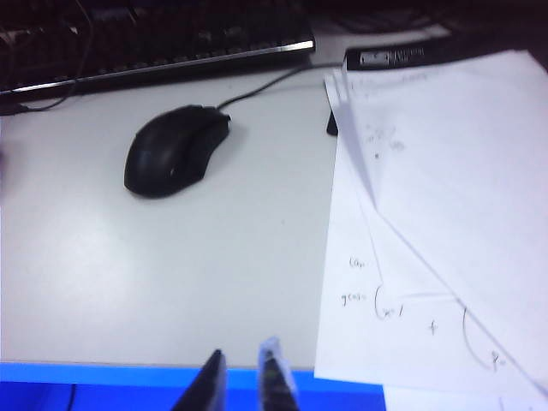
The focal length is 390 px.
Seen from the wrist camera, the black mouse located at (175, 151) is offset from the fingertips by 78 mm left.
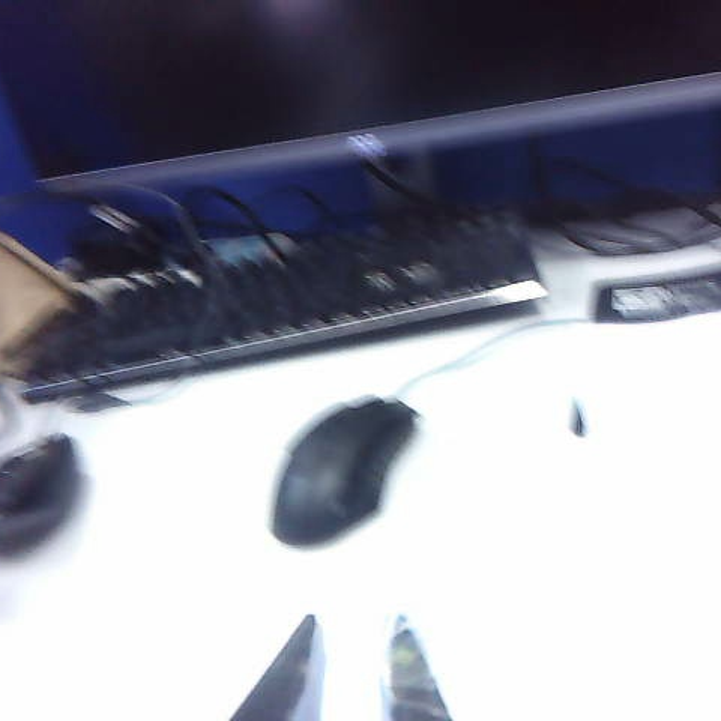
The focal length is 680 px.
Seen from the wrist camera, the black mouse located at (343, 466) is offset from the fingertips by 36 mm left.
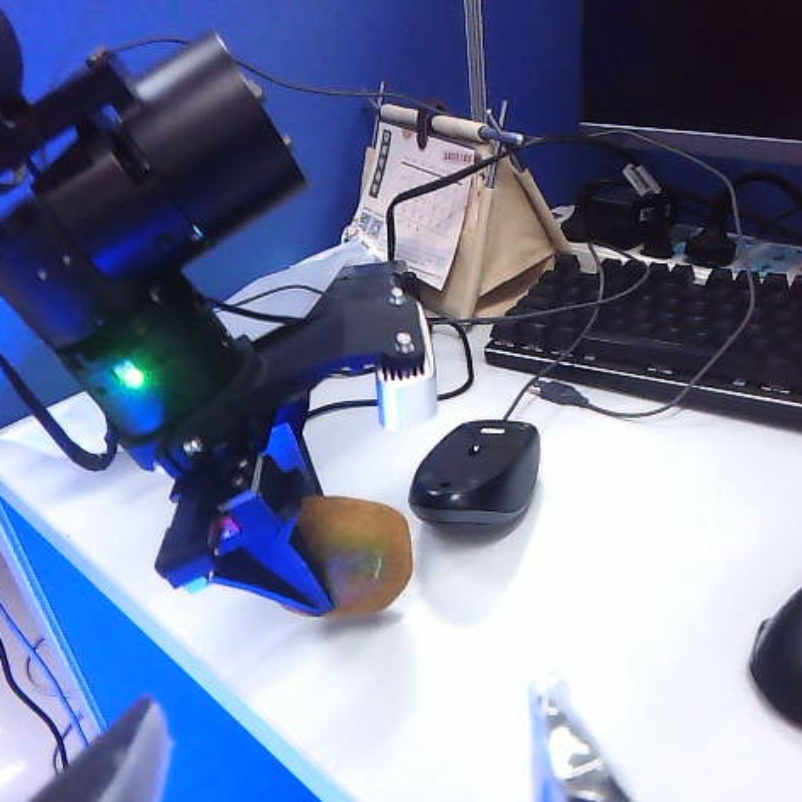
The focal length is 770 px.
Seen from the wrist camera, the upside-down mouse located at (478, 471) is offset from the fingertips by 34 mm right.
